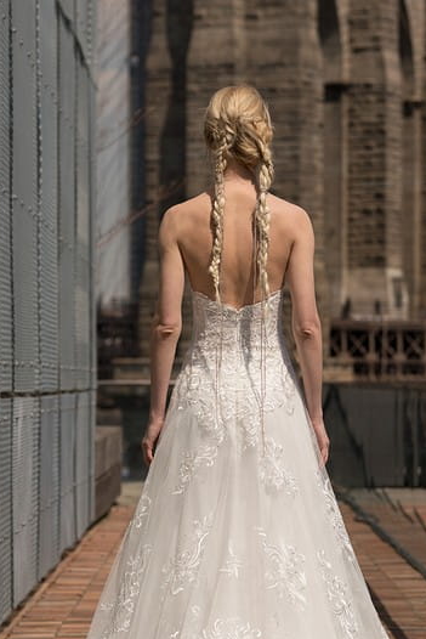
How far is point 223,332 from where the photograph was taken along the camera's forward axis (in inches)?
206

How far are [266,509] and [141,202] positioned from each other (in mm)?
45367

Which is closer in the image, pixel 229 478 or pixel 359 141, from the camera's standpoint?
pixel 229 478

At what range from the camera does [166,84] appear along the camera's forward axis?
48.9 m

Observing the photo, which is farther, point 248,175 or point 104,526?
point 104,526

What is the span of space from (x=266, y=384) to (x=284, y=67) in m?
42.8

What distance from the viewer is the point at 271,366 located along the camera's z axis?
525cm

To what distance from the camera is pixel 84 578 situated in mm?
10585

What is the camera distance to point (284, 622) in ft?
16.4

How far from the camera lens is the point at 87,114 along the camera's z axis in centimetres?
1359

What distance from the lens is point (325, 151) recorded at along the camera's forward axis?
5219cm

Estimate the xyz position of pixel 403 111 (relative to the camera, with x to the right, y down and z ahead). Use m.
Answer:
(5.72, -6.25, 57.28)

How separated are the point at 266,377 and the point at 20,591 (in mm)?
4215

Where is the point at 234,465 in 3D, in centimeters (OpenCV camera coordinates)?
(6, 40, 517)

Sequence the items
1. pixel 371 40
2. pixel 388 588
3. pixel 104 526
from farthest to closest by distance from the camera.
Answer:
pixel 371 40, pixel 104 526, pixel 388 588

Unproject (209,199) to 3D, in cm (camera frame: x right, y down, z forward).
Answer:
(-1, -33, 520)

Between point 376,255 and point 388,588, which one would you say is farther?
point 376,255

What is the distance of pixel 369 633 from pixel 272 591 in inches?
15.2

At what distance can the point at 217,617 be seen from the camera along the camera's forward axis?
4.96 meters

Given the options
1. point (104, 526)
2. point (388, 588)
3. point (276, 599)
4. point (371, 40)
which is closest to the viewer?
point (276, 599)

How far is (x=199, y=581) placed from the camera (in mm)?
5024

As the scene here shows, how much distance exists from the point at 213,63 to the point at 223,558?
43.3 meters

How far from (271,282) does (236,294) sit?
10 cm
